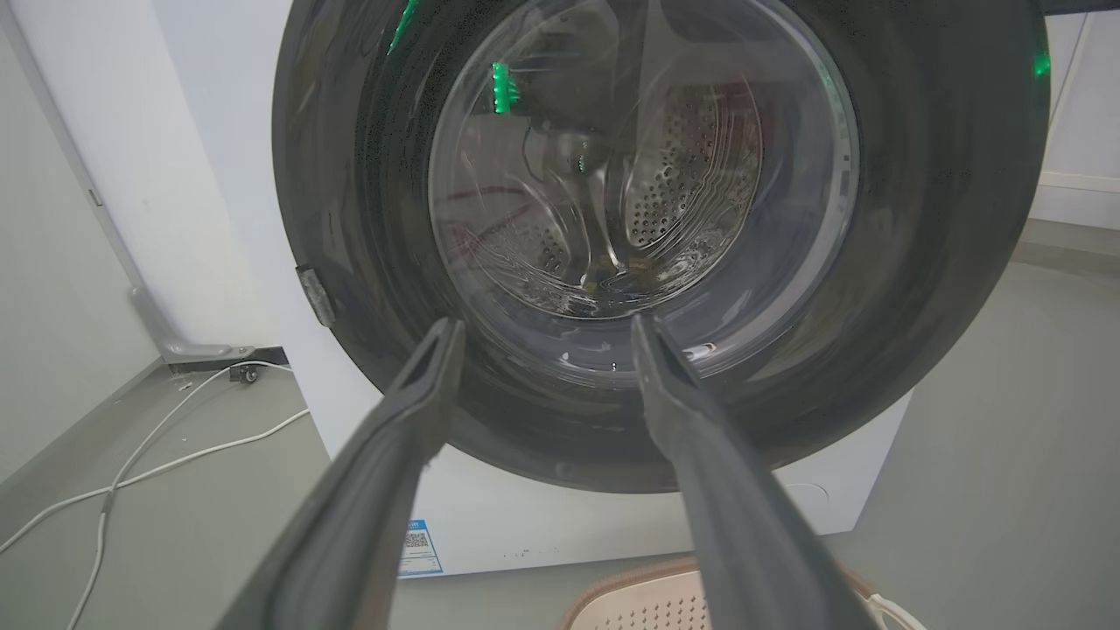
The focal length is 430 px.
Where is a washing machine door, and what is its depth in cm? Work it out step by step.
Pixel: (919, 263)
Edge pixels: (290, 247), (1014, 247)
Size in pixels = 1014 − 290 = 724 px
True size ≈ 48.8 cm
Depth = focal length × true size ÷ size in pixels = 430 × 48.8 ÷ 724 = 29.0 cm
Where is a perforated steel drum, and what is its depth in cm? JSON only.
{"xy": [682, 165], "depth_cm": 37.4}
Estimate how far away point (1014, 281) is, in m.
1.10
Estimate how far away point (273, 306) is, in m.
0.36
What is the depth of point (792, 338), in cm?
34.9
